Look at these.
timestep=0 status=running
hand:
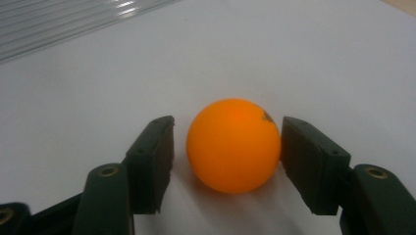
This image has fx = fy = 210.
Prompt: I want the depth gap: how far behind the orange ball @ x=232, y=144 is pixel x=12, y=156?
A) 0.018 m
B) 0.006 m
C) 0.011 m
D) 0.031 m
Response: D) 0.031 m

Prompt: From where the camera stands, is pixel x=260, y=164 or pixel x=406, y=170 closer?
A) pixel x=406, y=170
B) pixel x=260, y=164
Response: B) pixel x=260, y=164

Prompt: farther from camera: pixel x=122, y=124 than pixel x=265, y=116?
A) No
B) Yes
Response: B) Yes

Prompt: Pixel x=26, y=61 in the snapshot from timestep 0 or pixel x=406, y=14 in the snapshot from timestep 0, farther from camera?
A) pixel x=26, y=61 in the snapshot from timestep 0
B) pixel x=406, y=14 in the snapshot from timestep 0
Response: B) pixel x=406, y=14 in the snapshot from timestep 0

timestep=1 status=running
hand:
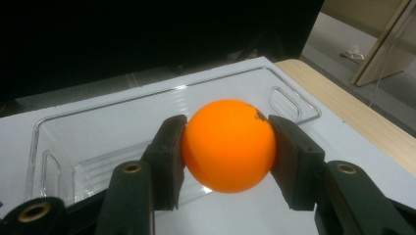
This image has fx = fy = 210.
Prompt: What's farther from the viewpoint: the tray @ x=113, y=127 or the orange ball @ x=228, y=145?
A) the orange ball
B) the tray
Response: B) the tray

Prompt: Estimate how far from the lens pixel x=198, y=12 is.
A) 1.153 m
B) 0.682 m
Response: A) 1.153 m

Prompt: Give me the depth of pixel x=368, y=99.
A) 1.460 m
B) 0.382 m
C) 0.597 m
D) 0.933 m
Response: A) 1.460 m

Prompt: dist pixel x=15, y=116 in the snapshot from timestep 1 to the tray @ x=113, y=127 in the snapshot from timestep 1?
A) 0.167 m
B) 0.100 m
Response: A) 0.167 m

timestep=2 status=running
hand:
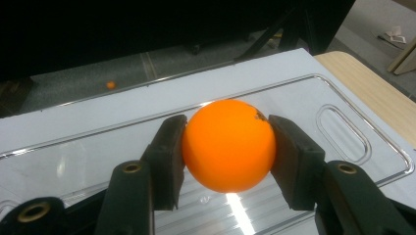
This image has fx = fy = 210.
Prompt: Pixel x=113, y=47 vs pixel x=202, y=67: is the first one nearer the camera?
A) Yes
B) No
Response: A) Yes

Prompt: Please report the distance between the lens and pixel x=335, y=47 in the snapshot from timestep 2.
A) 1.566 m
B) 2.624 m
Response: A) 1.566 m

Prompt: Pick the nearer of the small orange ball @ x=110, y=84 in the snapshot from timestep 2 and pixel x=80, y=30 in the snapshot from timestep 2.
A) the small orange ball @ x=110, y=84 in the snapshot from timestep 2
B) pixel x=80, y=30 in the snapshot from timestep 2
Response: B) pixel x=80, y=30 in the snapshot from timestep 2

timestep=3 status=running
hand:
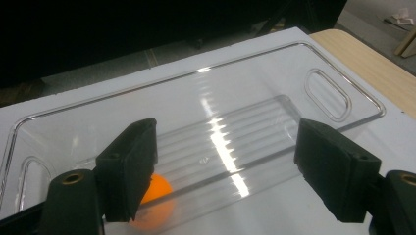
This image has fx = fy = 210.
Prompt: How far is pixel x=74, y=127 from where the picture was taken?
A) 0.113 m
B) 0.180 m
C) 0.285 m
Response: B) 0.180 m

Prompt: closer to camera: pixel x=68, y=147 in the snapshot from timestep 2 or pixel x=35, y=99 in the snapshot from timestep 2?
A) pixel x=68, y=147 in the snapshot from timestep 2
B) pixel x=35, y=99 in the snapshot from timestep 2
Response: A) pixel x=68, y=147 in the snapshot from timestep 2

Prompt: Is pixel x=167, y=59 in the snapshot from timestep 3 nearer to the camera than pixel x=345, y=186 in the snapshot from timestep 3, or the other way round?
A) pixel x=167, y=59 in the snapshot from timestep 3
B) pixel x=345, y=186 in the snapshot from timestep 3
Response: B) pixel x=345, y=186 in the snapshot from timestep 3

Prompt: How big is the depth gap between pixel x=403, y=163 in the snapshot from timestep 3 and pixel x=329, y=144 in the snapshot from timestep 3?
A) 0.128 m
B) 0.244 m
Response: A) 0.128 m

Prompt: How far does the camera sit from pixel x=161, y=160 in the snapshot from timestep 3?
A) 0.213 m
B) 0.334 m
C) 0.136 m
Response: A) 0.213 m

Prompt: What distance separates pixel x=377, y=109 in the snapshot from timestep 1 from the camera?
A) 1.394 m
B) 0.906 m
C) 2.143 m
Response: A) 1.394 m

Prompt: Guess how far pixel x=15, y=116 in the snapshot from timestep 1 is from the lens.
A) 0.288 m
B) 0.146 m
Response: A) 0.288 m

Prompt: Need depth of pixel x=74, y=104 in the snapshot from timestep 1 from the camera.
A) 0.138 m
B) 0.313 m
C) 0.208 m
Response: B) 0.313 m

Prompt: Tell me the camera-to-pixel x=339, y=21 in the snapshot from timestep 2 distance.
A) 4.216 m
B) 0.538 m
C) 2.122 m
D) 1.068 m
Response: D) 1.068 m

